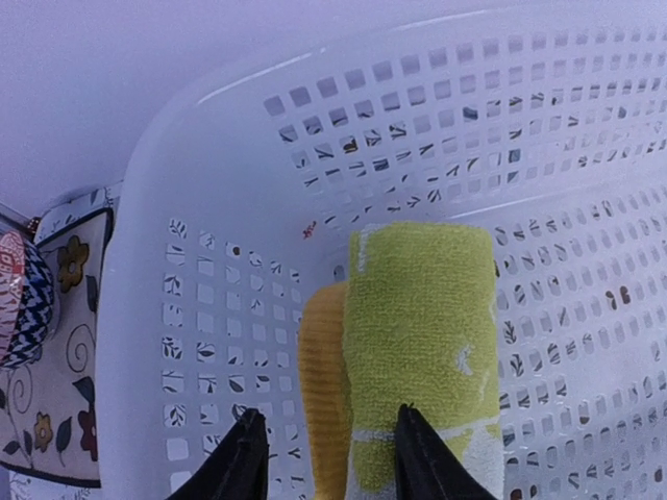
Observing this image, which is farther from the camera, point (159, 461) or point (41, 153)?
point (41, 153)

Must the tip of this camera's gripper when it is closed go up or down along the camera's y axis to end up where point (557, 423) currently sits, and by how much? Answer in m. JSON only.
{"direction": "down", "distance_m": 0.030}

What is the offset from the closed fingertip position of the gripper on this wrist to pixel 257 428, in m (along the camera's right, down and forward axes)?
(-0.020, -0.003, -0.009)

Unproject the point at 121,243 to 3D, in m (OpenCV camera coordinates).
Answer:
(-0.069, -0.001, 0.103)

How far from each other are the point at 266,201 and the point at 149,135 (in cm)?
6.1

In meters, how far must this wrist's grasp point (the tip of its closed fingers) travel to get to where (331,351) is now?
0.027

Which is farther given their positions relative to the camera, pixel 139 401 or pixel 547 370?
pixel 547 370

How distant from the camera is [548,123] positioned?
5.54 inches

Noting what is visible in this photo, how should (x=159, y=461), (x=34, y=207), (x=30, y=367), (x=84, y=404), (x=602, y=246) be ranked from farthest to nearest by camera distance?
1. (x=34, y=207)
2. (x=30, y=367)
3. (x=84, y=404)
4. (x=602, y=246)
5. (x=159, y=461)

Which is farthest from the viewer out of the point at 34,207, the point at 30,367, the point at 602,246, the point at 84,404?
the point at 34,207

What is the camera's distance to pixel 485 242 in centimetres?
11.1

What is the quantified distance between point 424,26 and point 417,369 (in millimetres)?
113

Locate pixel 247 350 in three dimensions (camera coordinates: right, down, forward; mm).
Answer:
(-35, 44, 141)

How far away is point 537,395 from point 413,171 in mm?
121

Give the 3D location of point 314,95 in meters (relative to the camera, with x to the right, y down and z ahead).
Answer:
(-0.006, -0.057, 0.127)

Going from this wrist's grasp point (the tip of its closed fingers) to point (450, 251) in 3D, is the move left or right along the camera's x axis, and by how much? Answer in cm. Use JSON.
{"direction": "right", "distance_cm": 3.7}

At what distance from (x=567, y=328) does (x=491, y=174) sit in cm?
8.6

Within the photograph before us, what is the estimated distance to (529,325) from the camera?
0.484 ft

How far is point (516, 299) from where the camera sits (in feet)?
0.506

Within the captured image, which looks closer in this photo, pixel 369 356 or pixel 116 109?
pixel 369 356

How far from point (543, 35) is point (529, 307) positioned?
0.399ft

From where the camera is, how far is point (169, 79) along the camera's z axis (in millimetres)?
188

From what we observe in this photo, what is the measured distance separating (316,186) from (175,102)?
0.246 ft

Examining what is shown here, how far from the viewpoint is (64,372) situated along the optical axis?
0.212 metres

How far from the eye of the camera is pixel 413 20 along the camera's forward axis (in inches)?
4.23

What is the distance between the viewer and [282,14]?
0.154m

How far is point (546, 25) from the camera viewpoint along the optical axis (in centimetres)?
10.2
